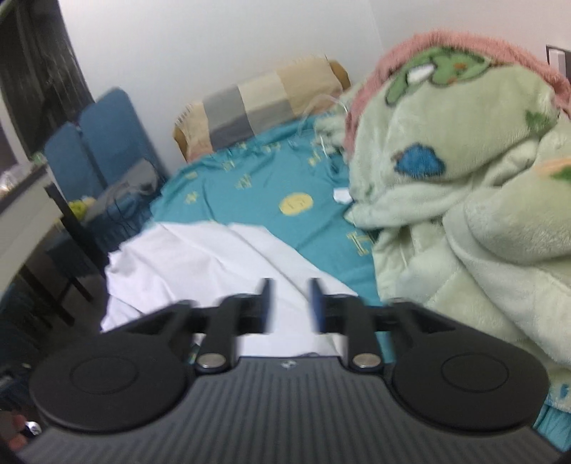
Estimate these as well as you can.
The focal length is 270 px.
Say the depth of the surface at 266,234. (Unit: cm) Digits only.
44.1
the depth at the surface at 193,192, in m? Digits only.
0.793
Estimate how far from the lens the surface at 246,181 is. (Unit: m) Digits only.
0.708
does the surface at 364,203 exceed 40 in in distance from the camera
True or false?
false
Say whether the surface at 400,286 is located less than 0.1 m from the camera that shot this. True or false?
false
